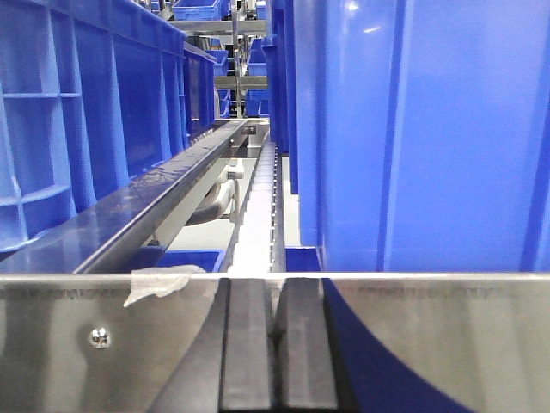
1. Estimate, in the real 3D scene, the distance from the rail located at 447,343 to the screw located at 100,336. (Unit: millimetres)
150 mm.
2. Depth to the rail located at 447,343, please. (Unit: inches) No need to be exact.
7 in.
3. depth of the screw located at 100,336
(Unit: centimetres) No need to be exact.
18 cm.
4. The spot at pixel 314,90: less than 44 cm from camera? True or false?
True.
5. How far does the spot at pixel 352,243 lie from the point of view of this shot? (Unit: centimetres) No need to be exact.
20 cm.
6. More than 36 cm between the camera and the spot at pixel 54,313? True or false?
False.
